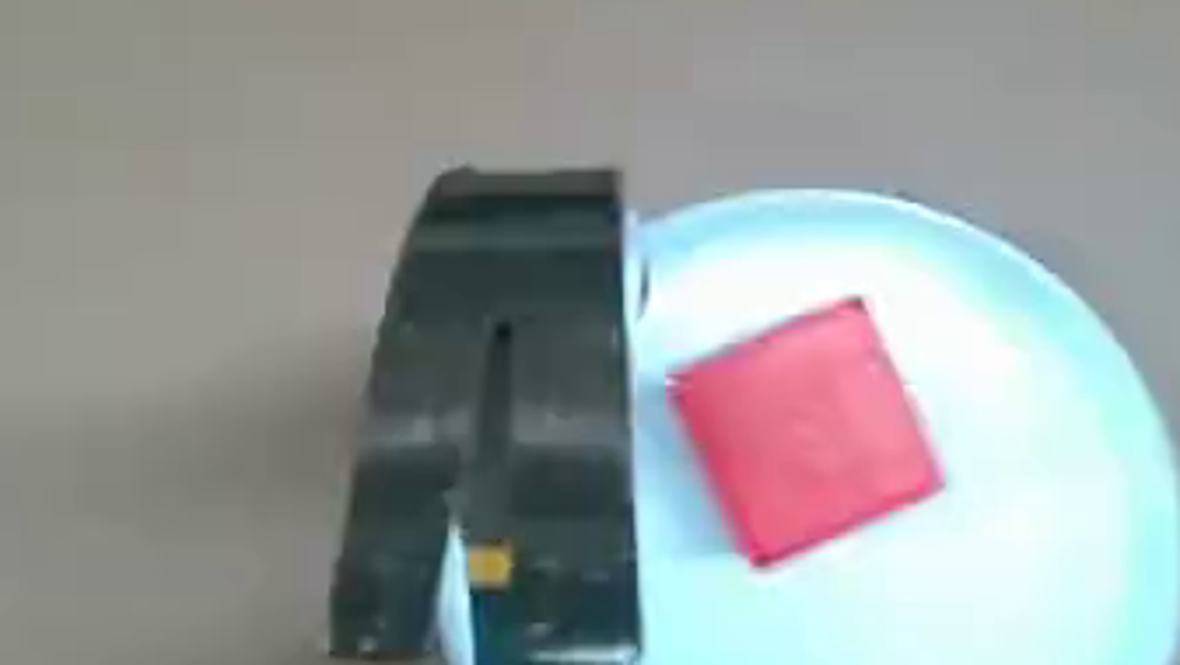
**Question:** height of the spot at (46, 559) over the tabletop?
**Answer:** Approx. 0 millimeters

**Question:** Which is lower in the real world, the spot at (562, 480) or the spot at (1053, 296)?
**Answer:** The spot at (1053, 296)

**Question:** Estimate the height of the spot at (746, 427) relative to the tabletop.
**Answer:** Approx. 51 millimeters

